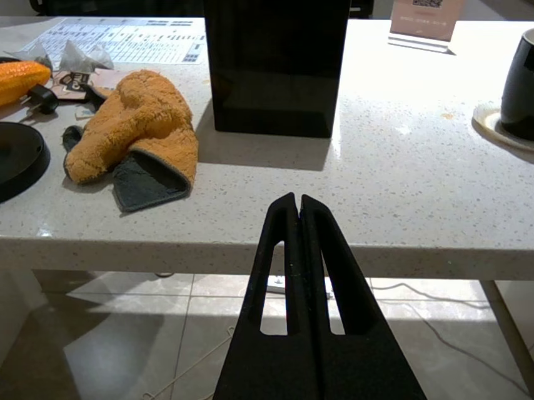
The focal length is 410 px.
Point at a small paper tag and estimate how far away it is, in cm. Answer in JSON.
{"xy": [422, 17], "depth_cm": 65.1}
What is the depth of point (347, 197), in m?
0.377
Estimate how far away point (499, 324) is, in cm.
128.7
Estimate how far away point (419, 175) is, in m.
0.404
